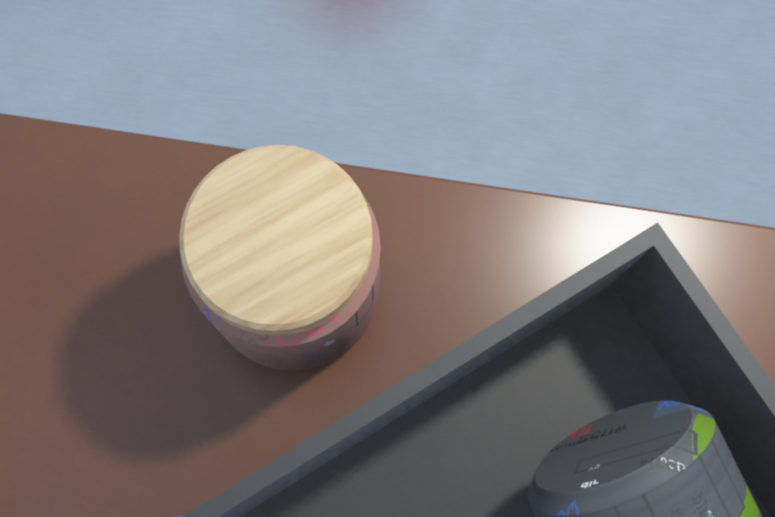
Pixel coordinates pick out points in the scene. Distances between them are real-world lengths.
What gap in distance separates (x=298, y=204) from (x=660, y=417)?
160mm

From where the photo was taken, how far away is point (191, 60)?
4.219 feet

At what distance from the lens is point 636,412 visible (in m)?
0.378

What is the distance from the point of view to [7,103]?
1267mm

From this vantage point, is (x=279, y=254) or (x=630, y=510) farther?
(x=279, y=254)

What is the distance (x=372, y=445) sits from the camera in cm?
43.2

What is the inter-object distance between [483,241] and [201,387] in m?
0.150

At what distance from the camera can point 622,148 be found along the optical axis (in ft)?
4.146

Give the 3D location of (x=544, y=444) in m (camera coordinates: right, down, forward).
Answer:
(0.072, 0.085, 0.434)

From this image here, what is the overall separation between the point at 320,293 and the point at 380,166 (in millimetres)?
907

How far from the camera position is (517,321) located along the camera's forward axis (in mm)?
374

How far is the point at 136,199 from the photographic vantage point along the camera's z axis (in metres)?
0.463

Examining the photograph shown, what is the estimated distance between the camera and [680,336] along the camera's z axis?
40.8cm

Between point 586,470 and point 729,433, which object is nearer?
point 586,470

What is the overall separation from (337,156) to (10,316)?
831 mm

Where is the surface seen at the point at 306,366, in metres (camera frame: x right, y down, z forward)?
(-0.037, 0.049, 0.428)

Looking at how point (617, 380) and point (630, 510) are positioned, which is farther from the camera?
point (617, 380)
